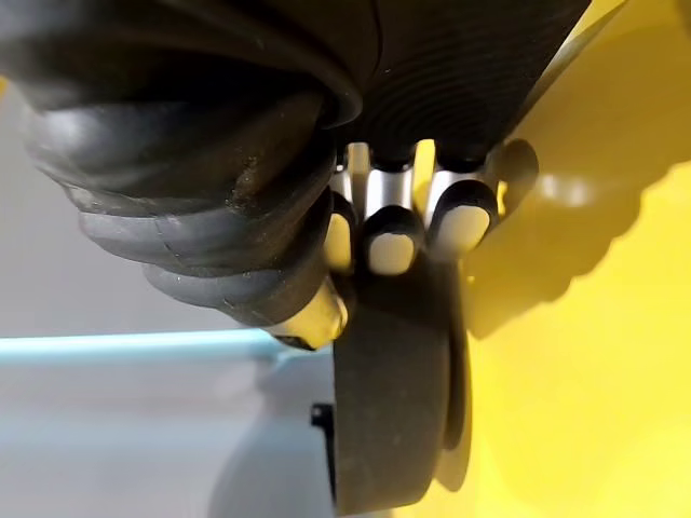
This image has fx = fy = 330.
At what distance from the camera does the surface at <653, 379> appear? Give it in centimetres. ~10.8 centimeters
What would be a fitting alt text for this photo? A blurry close-up of black ribbed and smooth parts with shiny metal pieces against a yellow and grey background.
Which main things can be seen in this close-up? Black ribbed part, metallic cylinders with black rims, dark curved part, yellow surface, pale blue strip
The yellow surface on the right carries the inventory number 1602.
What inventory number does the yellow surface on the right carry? The yellow surface carries the inventory number 1602.
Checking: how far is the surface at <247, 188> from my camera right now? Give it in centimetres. ~5.3 centimeters
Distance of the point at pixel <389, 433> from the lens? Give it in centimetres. ~13.5 centimeters
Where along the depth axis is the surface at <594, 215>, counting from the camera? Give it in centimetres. ~13.0 centimeters
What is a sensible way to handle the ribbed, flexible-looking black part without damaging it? Gently, without sharp bends
